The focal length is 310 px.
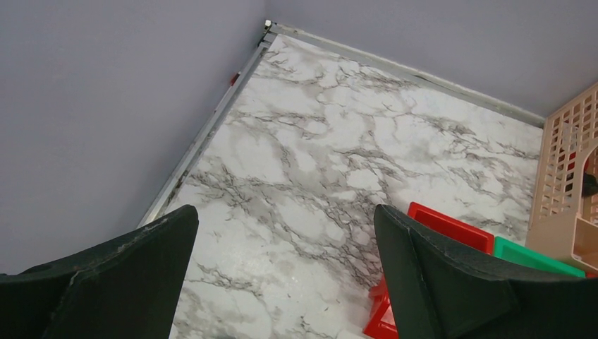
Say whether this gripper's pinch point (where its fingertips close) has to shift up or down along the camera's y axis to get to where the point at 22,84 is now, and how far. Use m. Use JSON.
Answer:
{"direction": "up", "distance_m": 0.092}

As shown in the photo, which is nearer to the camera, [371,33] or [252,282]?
[252,282]

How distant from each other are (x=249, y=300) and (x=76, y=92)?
322 millimetres

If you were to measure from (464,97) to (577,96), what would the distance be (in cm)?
18.2

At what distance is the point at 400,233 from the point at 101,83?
1.147ft

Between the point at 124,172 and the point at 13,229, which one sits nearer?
the point at 13,229

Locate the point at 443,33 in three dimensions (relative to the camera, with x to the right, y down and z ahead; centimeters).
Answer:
(25.7, -25.2, 54.8)

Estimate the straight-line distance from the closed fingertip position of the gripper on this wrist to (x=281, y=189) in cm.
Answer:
34.6

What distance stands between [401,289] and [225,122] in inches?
18.84

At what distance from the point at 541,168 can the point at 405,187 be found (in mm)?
259

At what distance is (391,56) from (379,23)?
0.077 metres

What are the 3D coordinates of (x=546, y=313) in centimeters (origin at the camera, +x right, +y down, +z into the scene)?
(4.2, 2.4, 5.1)

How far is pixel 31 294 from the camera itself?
0.183 feet

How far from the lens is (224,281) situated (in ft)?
1.412

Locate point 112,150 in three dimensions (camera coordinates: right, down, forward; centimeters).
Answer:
(-23.4, -2.8, 37.4)

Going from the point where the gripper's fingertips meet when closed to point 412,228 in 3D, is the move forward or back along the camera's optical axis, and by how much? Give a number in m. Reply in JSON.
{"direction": "back", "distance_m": 0.040}

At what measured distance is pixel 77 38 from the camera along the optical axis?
281 millimetres

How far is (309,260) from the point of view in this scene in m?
0.451

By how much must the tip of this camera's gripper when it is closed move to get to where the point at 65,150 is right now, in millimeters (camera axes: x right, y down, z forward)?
(-237, -42, 164)

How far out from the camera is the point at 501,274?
6.5cm

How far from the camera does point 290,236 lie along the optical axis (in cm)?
46.4

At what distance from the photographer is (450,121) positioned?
1.900 ft

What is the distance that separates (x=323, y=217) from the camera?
0.481 metres

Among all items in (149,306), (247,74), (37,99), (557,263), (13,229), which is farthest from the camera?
(247,74)

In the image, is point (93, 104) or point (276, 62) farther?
point (276, 62)

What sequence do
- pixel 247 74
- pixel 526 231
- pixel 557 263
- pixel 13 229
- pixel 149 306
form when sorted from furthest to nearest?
pixel 247 74 > pixel 526 231 > pixel 557 263 > pixel 13 229 > pixel 149 306

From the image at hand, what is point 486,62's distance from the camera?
1.841 feet
